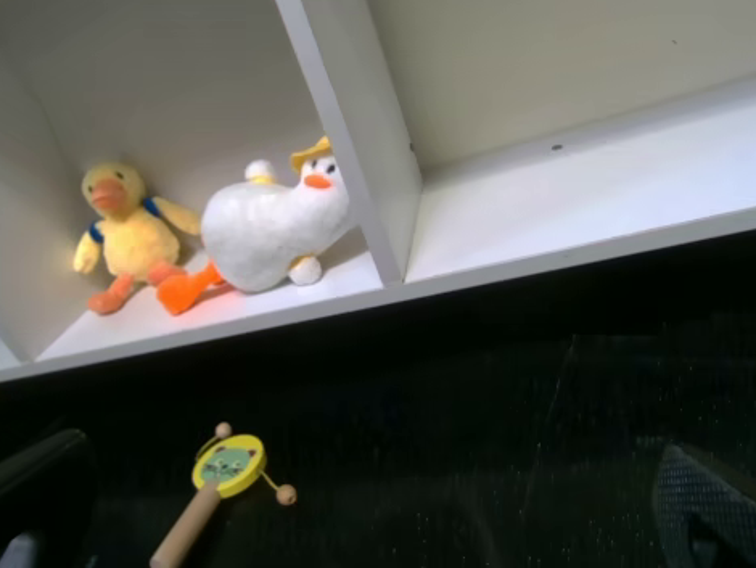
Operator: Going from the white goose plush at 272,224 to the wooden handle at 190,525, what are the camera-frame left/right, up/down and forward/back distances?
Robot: left: 5 cm, then down: 18 cm, then back: 3 cm
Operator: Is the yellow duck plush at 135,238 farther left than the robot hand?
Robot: yep
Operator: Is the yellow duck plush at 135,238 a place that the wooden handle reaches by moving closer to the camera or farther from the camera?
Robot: farther
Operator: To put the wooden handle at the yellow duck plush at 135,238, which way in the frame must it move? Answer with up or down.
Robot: up
